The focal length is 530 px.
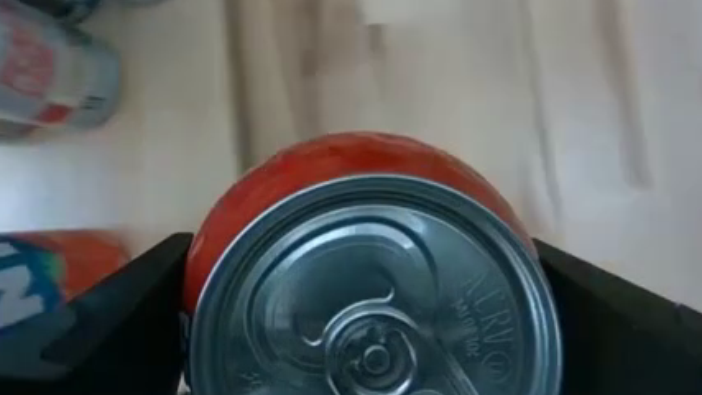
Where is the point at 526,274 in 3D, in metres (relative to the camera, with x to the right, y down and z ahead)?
(0.025, 0.011, 0.080)

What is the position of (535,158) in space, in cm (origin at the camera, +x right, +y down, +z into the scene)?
(9.6, -2.1, 28.7)

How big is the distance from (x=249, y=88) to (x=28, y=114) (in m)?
0.125

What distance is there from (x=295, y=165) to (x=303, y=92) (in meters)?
0.241

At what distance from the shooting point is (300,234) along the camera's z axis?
0.075 meters

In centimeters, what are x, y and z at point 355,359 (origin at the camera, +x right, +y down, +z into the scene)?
(0.0, 2.3, 7.8)

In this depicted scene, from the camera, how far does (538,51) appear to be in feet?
0.945

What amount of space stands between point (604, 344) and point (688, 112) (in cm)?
23.9

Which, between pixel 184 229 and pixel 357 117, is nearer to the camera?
pixel 184 229

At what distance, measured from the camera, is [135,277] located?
0.266 ft

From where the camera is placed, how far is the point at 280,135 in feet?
1.041

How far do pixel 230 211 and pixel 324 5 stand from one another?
26.0 cm

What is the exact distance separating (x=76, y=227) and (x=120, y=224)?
0.098 feet

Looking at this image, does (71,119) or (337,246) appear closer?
(337,246)

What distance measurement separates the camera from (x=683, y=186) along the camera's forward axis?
0.894 feet

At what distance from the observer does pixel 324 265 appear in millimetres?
77

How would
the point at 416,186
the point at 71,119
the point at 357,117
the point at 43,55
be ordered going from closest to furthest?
1. the point at 416,186
2. the point at 43,55
3. the point at 71,119
4. the point at 357,117

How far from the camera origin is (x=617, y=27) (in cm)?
28.0

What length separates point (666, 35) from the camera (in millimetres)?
275

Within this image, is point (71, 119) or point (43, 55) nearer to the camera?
point (43, 55)

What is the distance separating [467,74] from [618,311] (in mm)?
235

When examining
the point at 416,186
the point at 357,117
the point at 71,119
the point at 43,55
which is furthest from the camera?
the point at 357,117

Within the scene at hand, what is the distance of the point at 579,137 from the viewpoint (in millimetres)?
283
